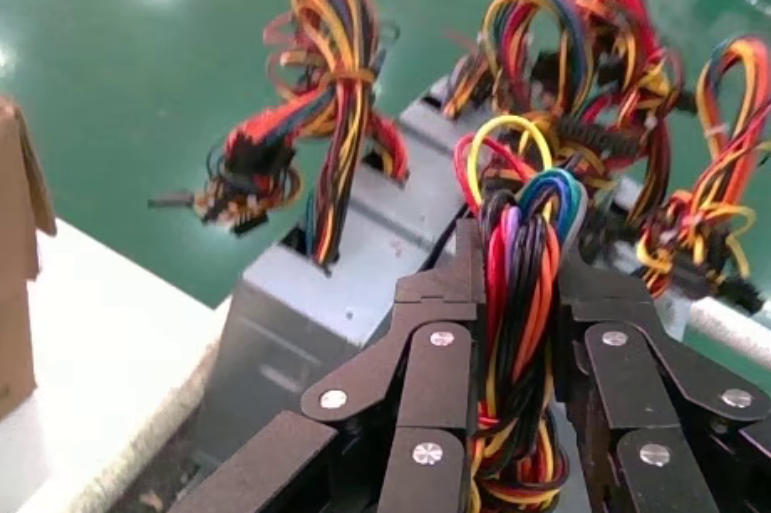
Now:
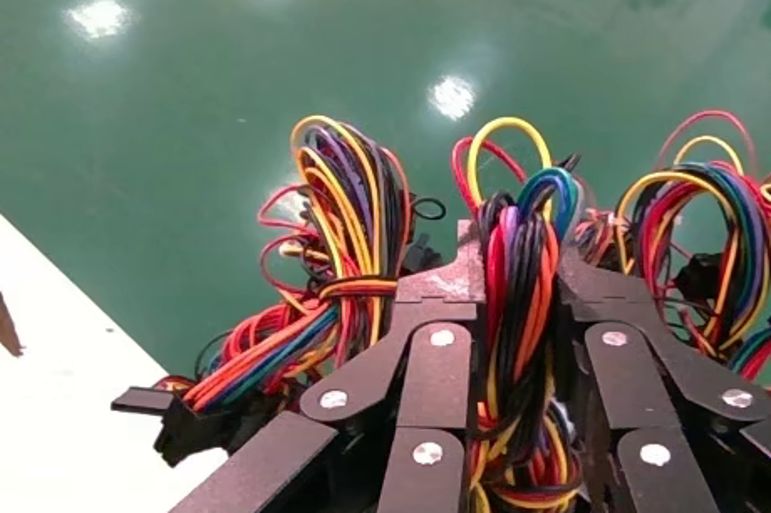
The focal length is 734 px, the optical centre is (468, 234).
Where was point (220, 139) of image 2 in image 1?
[146, 135]
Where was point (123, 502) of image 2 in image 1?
[147, 375]
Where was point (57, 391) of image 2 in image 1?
[71, 302]
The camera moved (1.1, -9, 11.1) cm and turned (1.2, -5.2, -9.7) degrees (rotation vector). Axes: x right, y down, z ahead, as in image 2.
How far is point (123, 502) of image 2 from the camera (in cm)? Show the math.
Same point in image 1: (147, 375)
Lens distortion: small
Corrected for the turn = (147, 375) rotated by (-1.2, 5.2, 9.7) degrees = (203, 337)
Disparity in y = 337 - 502 = -165 px
Pixels from centre = 337 - 234 = 103 px
Depth = (focal length * move down - pixels from centre * move ahead) / disparity = (734 * (-9) - 103 * 11.1) / (-165) = (-6606 - 1143.3) / (-165) = -7749.3 / (-165) = 47.0 cm
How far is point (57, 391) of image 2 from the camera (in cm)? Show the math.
Same point in image 1: (71, 302)
Lens distortion: small
Corrected for the turn = (71, 302) rotated by (-1.2, 5.2, 9.7) degrees = (146, 255)
Disparity in y = 255 - 391 = -136 px
Pixels from centre = 255 - 234 = 21 px
Depth = (focal length * move down - pixels from centre * move ahead) / disparity = (734 * (-9) - 21 * 11.1) / (-136) = (-6606 - 233.1) / (-136) = -6839.1 / (-136) = 50.3 cm
